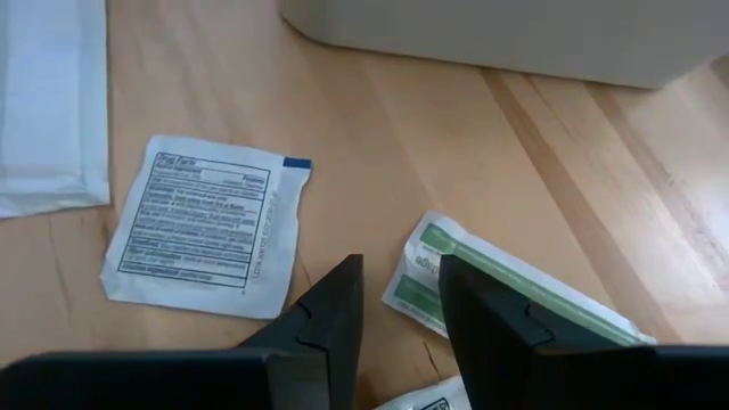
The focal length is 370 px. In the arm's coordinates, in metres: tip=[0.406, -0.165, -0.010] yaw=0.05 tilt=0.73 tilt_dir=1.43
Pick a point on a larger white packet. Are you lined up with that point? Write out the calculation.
Larger white packet: pixel (51, 103)
Going straight down, the gripper lands at: (408, 267)
Gap right in the picture: about -0.102 m
Gap up in the picture: about 0.039 m
Picture right, in the arm's axes = (cos(yaw), sin(yaw)) = (cos(0.05), sin(0.05)) = (0.999, 0.050)
Picture up, in the arm's axes = (-sin(yaw), cos(yaw)) = (-0.050, 0.999)
Move = gap right * picture right + gap up * picture up = -0.102 * (0.999, 0.050) + 0.039 * (-0.050, 0.999) = (-0.104, 0.034) m
Goal = tip + move = (0.406, -0.165) + (-0.104, 0.034) = (0.302, -0.131) m
Distance to move = sqrt((-0.104)^2 + 0.034^2) = 0.109 m
Lined up (within 0.02 m)? 0.109 >= 0.02, so no
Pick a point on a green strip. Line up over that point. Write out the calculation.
Green strip: pixel (525, 281)
Going straight down, the gripper lands at: (408, 267)
Gap right in the picture: about 0.038 m
Gap up in the picture: about -0.004 m
Picture right, in the arm's axes = (cos(yaw), sin(yaw)) = (cos(0.05), sin(0.05)) = (0.999, 0.050)
Picture up, in the arm's axes = (-sin(yaw), cos(yaw)) = (-0.050, 0.999)
Move = gap right * picture right + gap up * picture up = 0.038 * (0.999, 0.050) + (-0.004) * (-0.050, 0.999) = (0.038, -0.002) m
Goal = tip + move = (0.406, -0.165) + (0.038, -0.002) = (0.444, -0.167) m
Distance to move = sqrt(0.038^2 + (-0.002)^2) = 0.038 m
Lined up already (within 0.02 m)? 0.038 >= 0.02, so no
